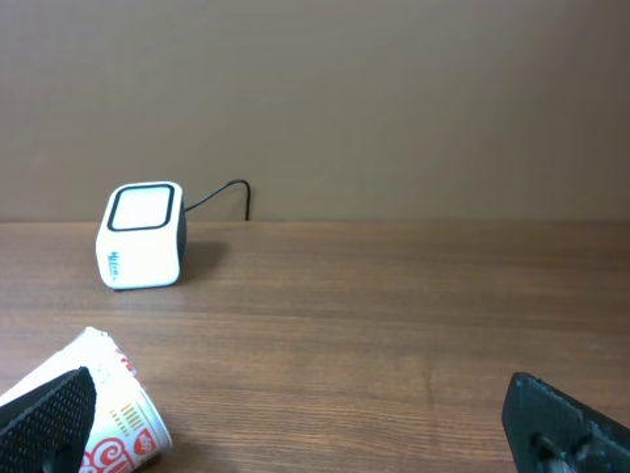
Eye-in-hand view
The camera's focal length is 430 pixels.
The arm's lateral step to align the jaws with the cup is 9.7 cm left.
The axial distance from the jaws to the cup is 9.9 cm.
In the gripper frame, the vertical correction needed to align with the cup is 13.2 cm down.
